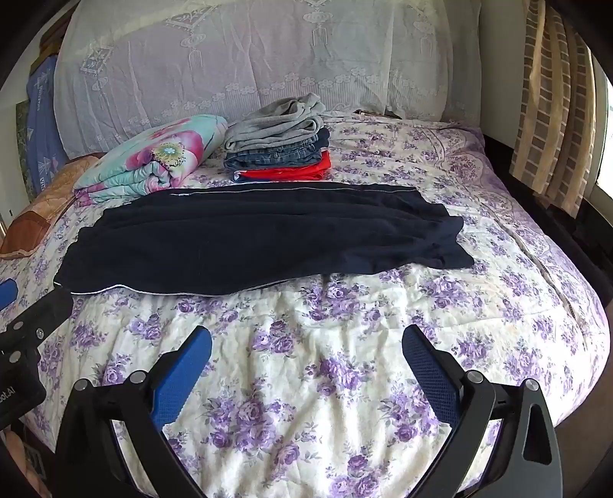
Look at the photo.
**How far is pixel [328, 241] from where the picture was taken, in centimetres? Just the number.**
31.7

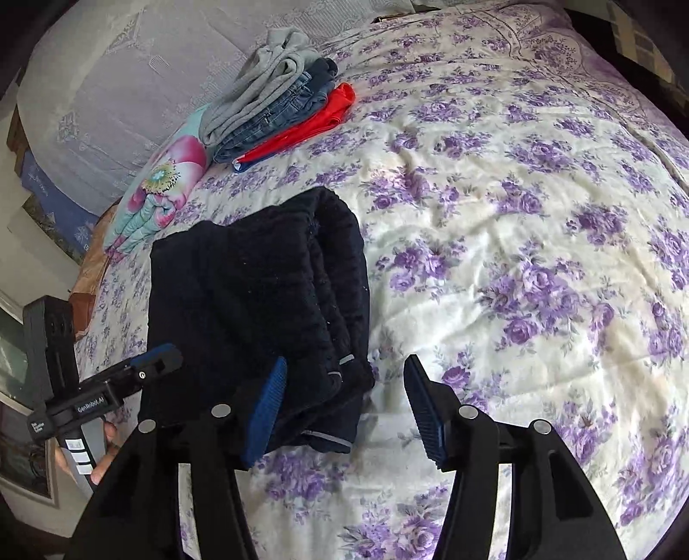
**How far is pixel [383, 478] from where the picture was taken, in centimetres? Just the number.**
11.9

